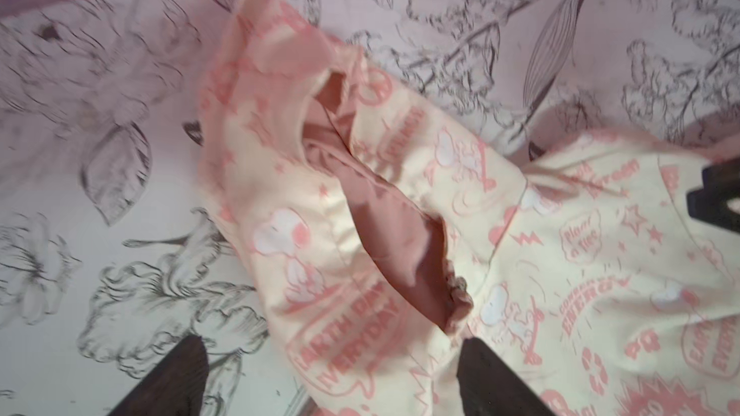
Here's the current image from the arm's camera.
Question: I need the distance from the fingertips to the beige cloth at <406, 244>. Answer in a sentence.
Answer: The Euclidean distance from the gripper fingertips to the beige cloth is 5.3 inches.

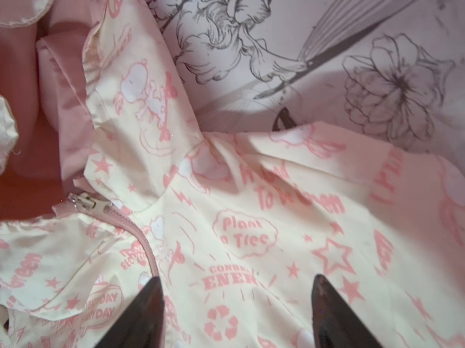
Question: I need the distance from the fingertips to the zipper. Answer in a sentence.
Answer: The Euclidean distance from the gripper fingertips to the zipper is 6.3 inches.

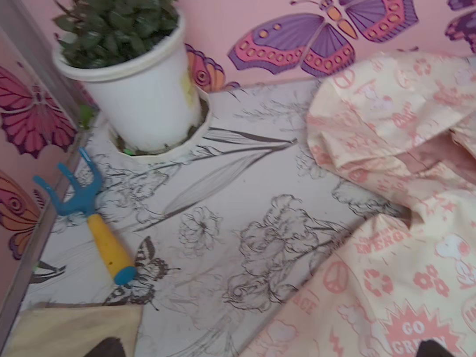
Question: I need the distance from the fingertips to the pot at <142, 91>. Answer in a sentence.
Answer: The Euclidean distance from the gripper fingertips to the pot at <142, 91> is 13.8 inches.

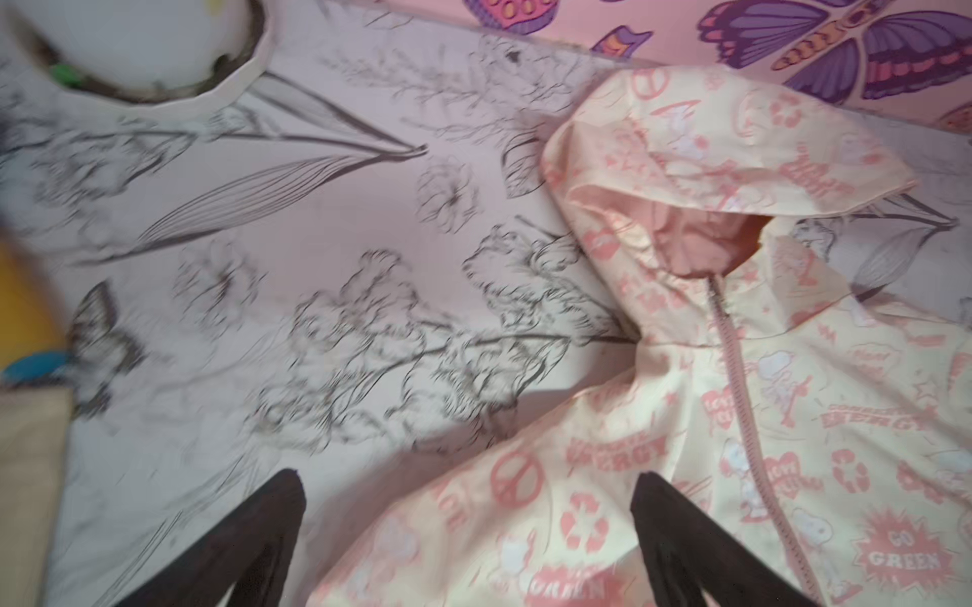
Question: I need the distance from the fingertips to the zipper. Answer in a sentence.
Answer: The Euclidean distance from the gripper fingertips to the zipper is 12.1 inches.

